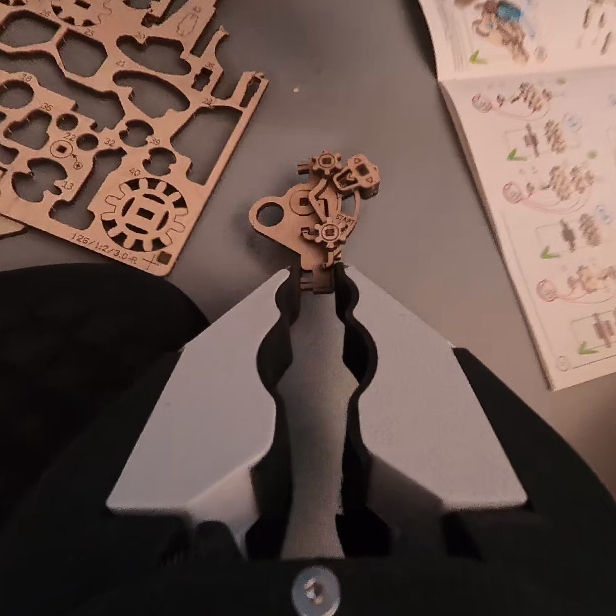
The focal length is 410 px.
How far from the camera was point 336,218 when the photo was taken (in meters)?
0.15

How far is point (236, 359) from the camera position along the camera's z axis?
93 mm

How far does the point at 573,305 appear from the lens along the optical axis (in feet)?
0.59

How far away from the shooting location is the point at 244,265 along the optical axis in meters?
0.16

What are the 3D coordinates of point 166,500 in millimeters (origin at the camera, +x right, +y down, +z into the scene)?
(-22, 30, 66)

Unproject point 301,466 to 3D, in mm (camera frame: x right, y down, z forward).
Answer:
(-2, 57, 149)

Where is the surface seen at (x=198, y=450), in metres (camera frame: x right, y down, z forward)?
(-0.019, 0.025, 0.073)

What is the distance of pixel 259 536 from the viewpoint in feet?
0.46

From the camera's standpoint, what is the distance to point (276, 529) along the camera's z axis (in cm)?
14.1

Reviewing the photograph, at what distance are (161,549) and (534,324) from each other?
168mm

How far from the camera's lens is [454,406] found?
7.9cm

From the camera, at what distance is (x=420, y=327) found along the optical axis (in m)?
0.10

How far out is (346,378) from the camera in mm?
159
